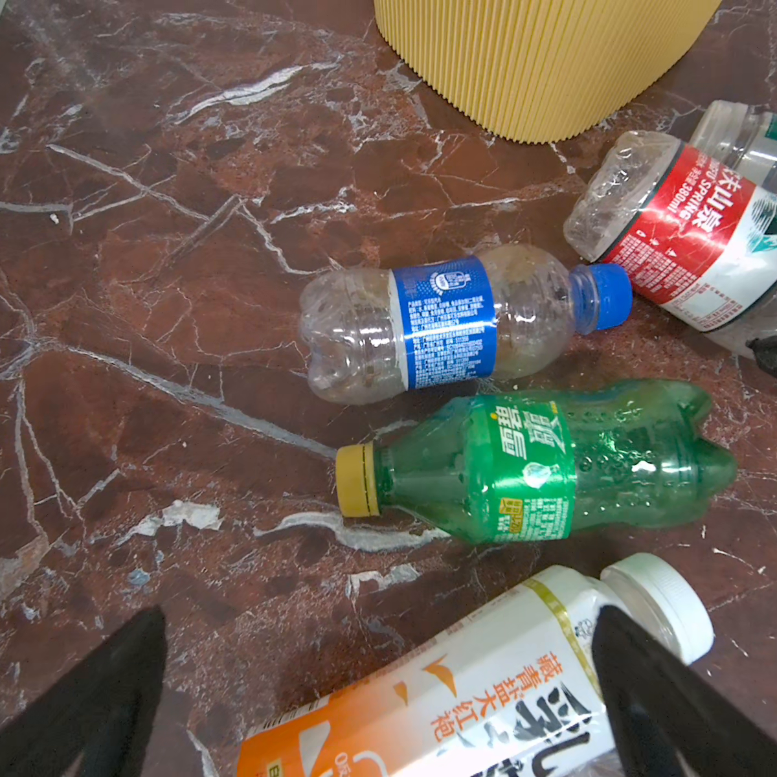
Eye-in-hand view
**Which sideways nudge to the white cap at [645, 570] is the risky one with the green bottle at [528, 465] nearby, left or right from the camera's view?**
left

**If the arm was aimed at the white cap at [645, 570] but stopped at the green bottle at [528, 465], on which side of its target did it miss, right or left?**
left

